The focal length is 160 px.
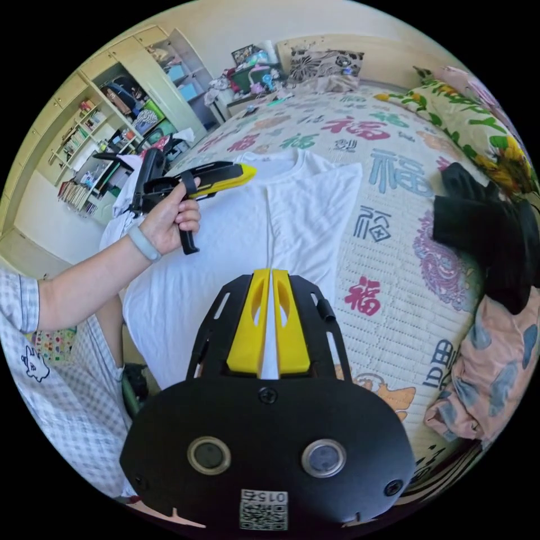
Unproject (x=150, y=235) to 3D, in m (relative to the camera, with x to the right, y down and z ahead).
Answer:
(-0.186, -0.061, 0.200)

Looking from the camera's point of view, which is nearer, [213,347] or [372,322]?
[213,347]

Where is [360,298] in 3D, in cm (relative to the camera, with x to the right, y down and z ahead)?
(11.9, 3.1, 19.0)

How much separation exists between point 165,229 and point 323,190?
28.6cm

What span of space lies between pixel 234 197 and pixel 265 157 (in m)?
0.163

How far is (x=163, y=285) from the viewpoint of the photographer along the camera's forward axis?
1.072 feet

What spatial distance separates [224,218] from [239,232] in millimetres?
65

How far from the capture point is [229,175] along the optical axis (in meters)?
0.220

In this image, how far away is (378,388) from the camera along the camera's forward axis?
0.143m

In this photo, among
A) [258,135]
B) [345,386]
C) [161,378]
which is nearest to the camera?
[345,386]

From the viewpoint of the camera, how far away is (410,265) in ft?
0.584

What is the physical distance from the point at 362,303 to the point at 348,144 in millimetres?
396

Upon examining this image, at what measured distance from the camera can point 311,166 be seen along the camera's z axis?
0.301 metres

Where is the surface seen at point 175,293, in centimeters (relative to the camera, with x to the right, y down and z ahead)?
(-20.1, 3.7, 29.9)

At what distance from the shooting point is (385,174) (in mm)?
237

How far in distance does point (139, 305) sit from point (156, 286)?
89mm

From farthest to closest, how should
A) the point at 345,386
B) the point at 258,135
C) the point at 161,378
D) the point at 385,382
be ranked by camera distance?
the point at 258,135, the point at 161,378, the point at 385,382, the point at 345,386

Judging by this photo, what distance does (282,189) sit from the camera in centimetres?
30.2

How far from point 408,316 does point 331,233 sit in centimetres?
16.7

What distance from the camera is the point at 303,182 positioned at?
0.290 meters

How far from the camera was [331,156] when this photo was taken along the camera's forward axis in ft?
0.976

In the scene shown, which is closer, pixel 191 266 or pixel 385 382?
pixel 385 382

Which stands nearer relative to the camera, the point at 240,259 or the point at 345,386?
the point at 345,386
